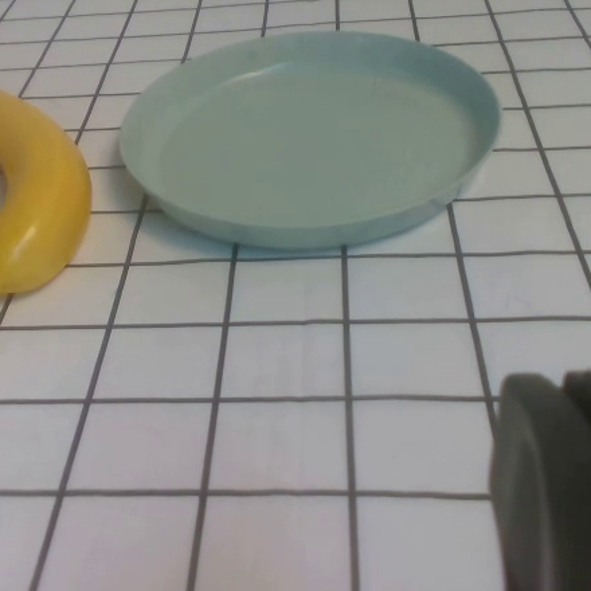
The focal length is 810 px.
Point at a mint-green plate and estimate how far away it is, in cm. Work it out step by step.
Pixel: (314, 133)
Opposite edges: (121, 153), (498, 129)
Size in the image = sqrt((498 - 121)**2 + (153 - 129)**2) = 378 px
Real size ~ 19.9 cm
Distance from the camera = focal length * real size / size in the image = 810 * 19.9 / 378 = 42.6 cm
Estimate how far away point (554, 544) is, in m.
0.076
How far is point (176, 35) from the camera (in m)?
0.616
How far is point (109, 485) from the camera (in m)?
0.295
